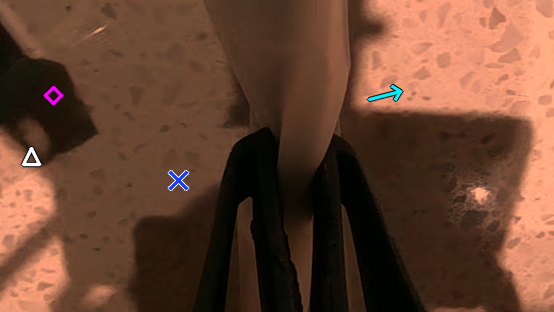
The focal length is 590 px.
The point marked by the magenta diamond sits 136 millimeters from the camera.
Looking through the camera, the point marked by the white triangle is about 143 millimeters away.
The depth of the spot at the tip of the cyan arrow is 134 millimeters.
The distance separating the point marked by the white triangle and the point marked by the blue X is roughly 37 millimeters.
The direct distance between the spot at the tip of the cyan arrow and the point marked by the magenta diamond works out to 80 millimeters.
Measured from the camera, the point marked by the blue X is 145 millimeters away.
